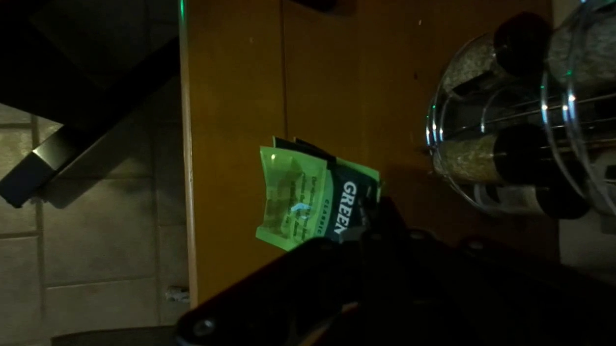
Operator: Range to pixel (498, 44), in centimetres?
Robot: 28.0
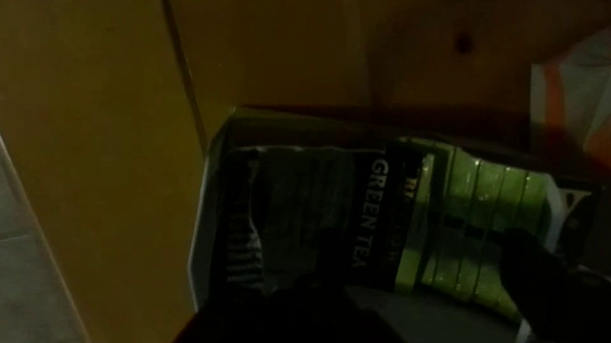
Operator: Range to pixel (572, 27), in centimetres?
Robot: 22.1
